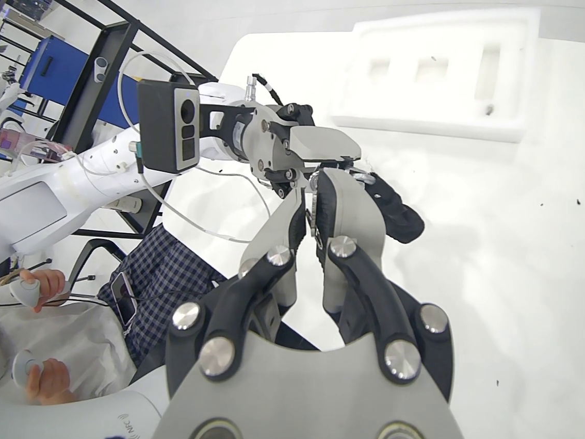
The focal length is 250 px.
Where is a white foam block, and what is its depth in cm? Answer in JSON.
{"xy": [442, 73], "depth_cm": 39.9}
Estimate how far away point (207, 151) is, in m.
0.314
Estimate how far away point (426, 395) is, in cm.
5.1
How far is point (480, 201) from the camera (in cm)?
35.8
